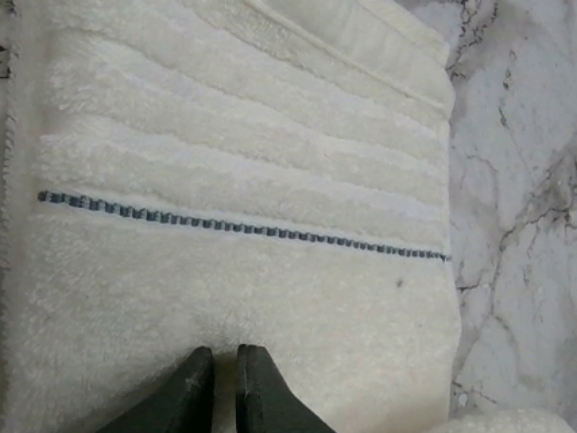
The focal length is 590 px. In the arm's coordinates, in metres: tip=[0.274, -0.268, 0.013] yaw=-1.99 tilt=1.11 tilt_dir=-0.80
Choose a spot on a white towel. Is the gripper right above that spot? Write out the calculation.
White towel: at (232, 92)
Spot straight below the gripper: (201, 357)
Error right in the image ≈ 0.002 m
Error up in the image ≈ 0.070 m
Image right, in the arm's axes = (cos(yaw), sin(yaw)) = (cos(-1.99), sin(-1.99)) = (-0.407, -0.913)
Image up, in the arm's axes = (-sin(yaw), cos(yaw)) = (0.913, -0.407)
Move = error right × image right + error up × image up = 0.002 × (-0.407, -0.913) + 0.070 × (0.913, -0.407) = (0.063, -0.030) m
Goal = tip + move = (0.274, -0.268) + (0.063, -0.030) = (0.337, -0.298) m
Length of the move = √(0.063² + (-0.030)²) = 0.070 m
Lined up (within 0.02 m)? 0.070 ≥ 0.02, so no
